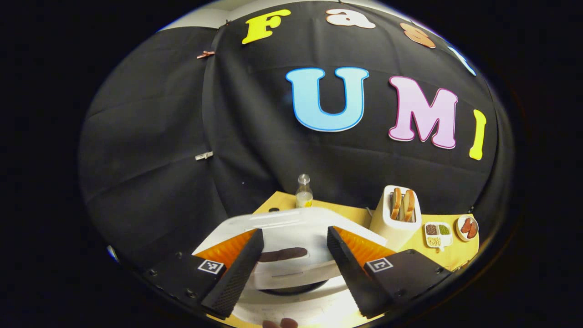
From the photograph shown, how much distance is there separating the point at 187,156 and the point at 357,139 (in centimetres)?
82.1

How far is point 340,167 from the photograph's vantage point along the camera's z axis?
1.893ft

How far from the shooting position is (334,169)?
590 millimetres

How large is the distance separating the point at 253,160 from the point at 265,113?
0.27 meters

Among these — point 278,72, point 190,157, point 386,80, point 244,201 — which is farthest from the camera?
point 244,201

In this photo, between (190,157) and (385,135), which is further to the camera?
(190,157)

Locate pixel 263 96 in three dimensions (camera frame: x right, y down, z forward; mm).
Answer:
(-126, -352, 565)

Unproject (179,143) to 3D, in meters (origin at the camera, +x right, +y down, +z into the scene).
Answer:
(-0.580, -0.134, 0.581)

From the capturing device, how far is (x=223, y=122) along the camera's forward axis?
2.235ft

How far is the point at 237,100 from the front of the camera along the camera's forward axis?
0.61 m

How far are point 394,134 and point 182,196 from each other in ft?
3.48

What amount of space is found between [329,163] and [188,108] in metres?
0.78

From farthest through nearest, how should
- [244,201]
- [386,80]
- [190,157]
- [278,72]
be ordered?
[244,201], [190,157], [278,72], [386,80]

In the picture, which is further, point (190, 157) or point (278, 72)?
point (190, 157)

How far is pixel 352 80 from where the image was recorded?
420mm

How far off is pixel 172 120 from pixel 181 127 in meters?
0.07

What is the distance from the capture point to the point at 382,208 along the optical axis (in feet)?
1.14

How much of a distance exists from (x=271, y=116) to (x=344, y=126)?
31.0 cm

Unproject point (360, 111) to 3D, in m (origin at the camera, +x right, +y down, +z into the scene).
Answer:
(0.256, -0.233, 0.463)

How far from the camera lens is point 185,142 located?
2.005 feet

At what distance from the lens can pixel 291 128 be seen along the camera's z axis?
23.02 inches

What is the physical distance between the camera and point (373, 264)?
6.3 cm
